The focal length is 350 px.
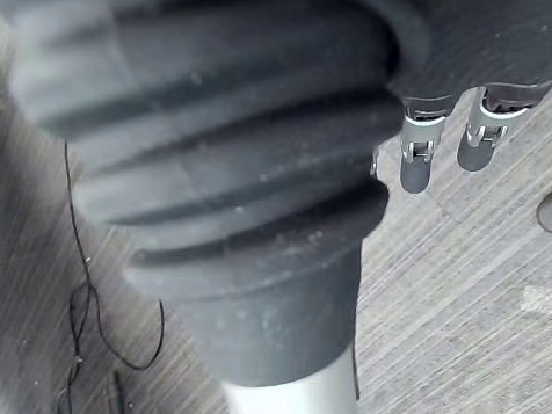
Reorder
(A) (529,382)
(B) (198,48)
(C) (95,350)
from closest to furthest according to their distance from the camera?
(B) (198,48) → (A) (529,382) → (C) (95,350)

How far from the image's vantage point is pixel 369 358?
0.662m

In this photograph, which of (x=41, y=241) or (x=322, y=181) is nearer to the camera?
(x=322, y=181)

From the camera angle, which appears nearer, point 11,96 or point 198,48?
point 198,48

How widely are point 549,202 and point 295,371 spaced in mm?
615

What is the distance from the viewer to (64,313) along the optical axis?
1151 mm

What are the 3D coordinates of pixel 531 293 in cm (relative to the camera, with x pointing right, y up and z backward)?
(41.2, -13.9, -53.0)

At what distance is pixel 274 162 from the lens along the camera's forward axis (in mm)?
48

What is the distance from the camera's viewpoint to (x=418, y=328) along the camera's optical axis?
61.6 cm

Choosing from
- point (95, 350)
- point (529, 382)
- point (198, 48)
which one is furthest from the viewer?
point (95, 350)

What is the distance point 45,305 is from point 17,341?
248mm

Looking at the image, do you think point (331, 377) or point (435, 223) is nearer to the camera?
point (331, 377)

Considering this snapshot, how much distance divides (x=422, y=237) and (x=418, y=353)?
217mm

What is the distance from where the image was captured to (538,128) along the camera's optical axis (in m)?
0.531

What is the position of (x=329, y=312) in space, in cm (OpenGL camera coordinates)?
(0.9, -1.8, -5.8)

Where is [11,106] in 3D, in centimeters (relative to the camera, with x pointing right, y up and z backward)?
(-85.9, 32.3, -126.3)

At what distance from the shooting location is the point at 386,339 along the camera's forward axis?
64.5 centimetres

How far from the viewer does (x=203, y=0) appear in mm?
43

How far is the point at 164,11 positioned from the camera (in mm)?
42

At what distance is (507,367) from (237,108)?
694 mm

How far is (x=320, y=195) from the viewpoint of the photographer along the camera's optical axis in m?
0.054

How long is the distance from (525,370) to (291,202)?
2.254ft

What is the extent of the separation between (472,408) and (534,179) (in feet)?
1.332
